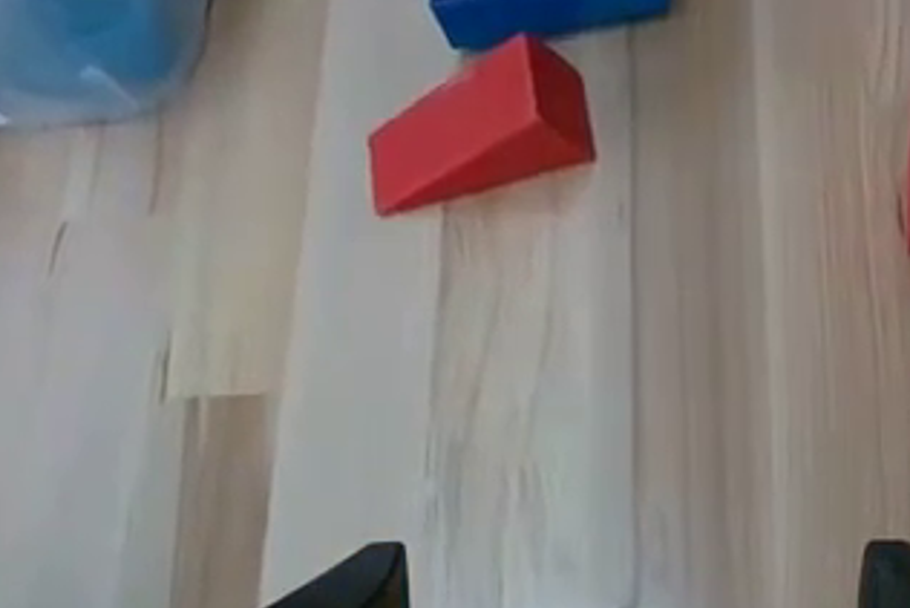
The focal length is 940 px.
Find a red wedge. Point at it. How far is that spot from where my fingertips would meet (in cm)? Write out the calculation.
Where the fingertips would meet: pixel (633, 590), depth: about 11.0 cm
Red wedge: pixel (476, 128), depth: about 24.8 cm
Forward = object depth - fingertip depth = 24.8 - 11.0 = 13.8 cm
Right of the fingertips: about -2.9 cm
Down from the fingertips: about -9.8 cm
Straight-line distance = sqrt(forward^2 + right^2 + down^2) = sqrt(13.8^2 + (-2.9)^2 + (-9.8)^2) = 17.2 cm
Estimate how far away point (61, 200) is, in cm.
29.9
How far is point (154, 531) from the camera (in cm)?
25.5
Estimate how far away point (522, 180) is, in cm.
25.9
